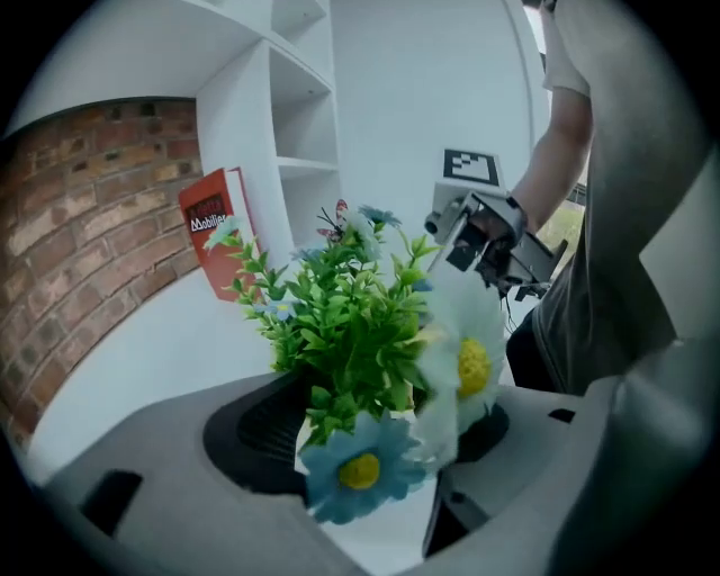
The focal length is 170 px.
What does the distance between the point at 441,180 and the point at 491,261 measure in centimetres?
10.3

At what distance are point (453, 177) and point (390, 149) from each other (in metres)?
0.401

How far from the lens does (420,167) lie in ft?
1.321

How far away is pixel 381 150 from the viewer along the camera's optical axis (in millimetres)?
405

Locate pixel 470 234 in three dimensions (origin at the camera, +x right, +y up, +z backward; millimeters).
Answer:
(92, 43, -125)

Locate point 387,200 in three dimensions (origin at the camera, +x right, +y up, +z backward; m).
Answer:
(0.081, 0.257, -0.478)

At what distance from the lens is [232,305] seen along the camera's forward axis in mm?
318

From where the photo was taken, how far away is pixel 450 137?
1.121 ft

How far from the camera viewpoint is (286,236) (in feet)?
0.965

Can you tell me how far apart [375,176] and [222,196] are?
401mm

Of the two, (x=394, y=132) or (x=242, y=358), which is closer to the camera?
(x=242, y=358)

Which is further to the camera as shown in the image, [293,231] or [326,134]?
[293,231]

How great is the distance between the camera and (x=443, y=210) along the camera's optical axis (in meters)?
0.159

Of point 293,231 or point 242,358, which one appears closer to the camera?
point 242,358

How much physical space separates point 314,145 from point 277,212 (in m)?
0.328

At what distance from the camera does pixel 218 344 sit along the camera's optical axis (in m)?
0.226

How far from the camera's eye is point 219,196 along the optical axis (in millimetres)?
200

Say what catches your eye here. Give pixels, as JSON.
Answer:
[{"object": "plant", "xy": [350, 327]}, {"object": "white pot wall", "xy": [305, 438]}, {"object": "brick wall", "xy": [79, 226]}]
